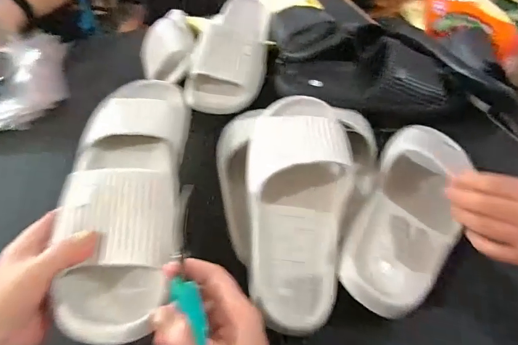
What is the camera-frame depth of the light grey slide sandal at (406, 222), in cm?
42.0
